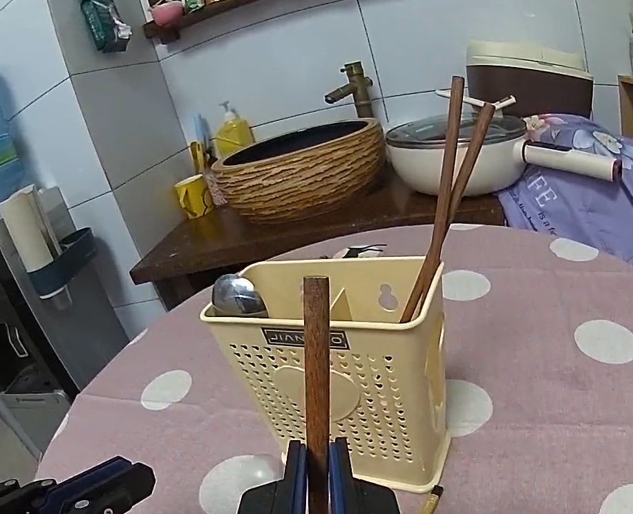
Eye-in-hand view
Q1. How do the cream slotted utensil holder at 362,389 and the brown chopstick at 317,361 compare, which is closer to the camera?
A1. The brown chopstick

Q2. How do point 464,62 and point 579,136 compare, which is closer to the camera?
A2. Point 579,136

Q3. How do point 445,36 and point 177,117 compare, which is closer to the camera?
A3. Point 445,36

Q4. How do point 486,46 and point 422,448 compare, which is closer to the camera?
A4. Point 422,448

